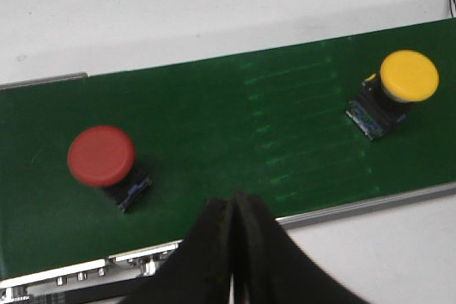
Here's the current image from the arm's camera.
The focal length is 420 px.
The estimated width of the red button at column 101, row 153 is 3.9 cm.
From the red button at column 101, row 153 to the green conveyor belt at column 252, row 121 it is 12.9 cm.
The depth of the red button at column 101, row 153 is 26.1 cm.
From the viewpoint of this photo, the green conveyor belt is 34.4 cm away.
